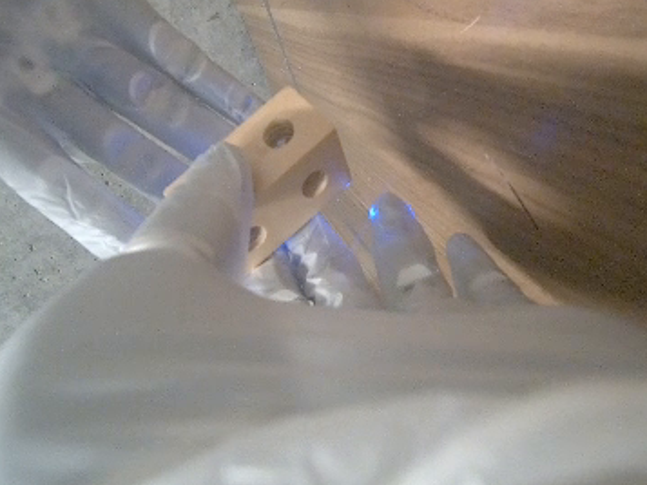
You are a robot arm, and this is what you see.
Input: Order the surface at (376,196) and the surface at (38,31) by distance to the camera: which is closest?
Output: the surface at (38,31)
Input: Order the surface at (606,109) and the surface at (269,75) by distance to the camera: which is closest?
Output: the surface at (606,109)
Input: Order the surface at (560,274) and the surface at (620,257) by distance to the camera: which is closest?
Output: the surface at (620,257)
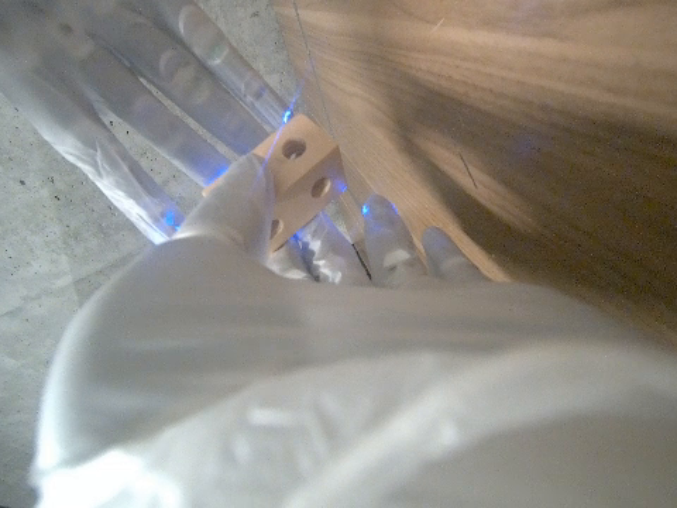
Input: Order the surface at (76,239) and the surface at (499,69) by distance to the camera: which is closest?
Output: the surface at (499,69)
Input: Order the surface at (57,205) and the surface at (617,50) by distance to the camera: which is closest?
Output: the surface at (617,50)
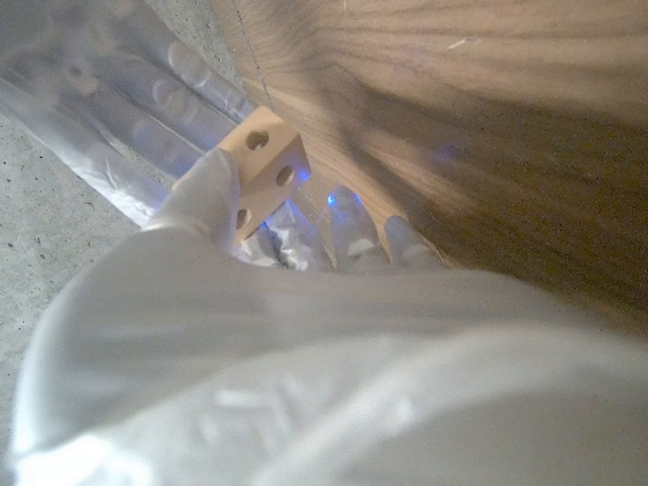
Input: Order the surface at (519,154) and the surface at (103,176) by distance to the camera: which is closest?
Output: the surface at (519,154)
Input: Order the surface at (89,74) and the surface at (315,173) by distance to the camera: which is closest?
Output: the surface at (89,74)
